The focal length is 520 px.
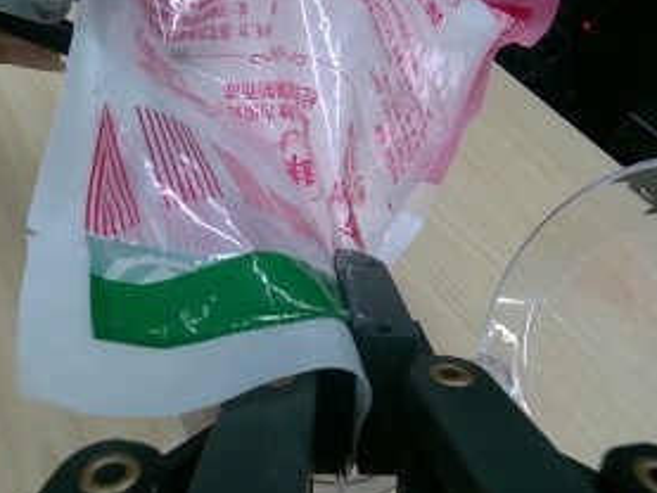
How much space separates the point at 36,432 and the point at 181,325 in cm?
16.3

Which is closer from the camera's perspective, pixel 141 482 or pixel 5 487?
pixel 141 482

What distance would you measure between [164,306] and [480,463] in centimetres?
5.0

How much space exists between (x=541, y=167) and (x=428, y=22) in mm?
352

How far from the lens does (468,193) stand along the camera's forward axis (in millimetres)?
405

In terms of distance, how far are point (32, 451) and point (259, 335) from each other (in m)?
0.168

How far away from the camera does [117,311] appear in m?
0.078

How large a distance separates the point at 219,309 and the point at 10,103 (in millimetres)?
310

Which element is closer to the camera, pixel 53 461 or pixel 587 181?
pixel 53 461

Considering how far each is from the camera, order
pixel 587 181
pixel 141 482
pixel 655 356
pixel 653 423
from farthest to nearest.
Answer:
1. pixel 587 181
2. pixel 655 356
3. pixel 653 423
4. pixel 141 482

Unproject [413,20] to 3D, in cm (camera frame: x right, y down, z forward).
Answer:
(2.4, -6.5, 15.1)

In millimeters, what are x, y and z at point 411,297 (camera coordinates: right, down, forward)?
(49, 31, 312)

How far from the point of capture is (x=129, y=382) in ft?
0.233

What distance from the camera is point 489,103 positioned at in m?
0.519

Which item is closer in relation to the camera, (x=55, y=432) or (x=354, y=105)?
(x=354, y=105)

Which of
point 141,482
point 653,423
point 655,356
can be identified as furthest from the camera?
point 655,356

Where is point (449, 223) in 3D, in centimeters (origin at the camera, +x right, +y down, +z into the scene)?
(8.4, -1.6, 37.2)

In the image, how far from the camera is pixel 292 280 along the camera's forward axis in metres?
0.086

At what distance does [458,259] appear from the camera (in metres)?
0.349

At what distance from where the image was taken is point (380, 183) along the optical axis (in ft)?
0.456

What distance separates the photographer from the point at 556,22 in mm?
1900

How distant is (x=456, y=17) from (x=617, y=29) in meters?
2.004

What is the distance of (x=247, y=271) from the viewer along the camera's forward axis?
85 millimetres
